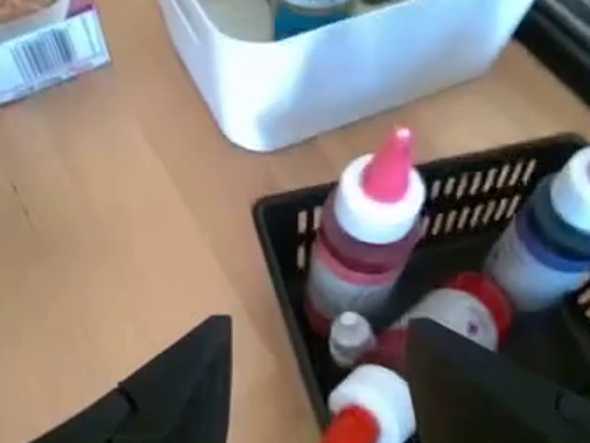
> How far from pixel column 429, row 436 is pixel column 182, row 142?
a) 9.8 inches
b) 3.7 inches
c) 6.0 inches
a) 9.8 inches
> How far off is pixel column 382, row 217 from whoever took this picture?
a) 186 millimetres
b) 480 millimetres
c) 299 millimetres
a) 186 millimetres
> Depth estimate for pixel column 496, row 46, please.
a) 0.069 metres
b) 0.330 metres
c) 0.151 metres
b) 0.330 metres
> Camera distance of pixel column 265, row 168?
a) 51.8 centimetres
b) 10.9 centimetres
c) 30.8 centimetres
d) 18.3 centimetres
c) 30.8 centimetres
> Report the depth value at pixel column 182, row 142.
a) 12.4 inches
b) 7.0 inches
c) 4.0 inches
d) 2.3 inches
a) 12.4 inches
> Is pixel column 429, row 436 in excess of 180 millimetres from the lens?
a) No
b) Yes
a) No
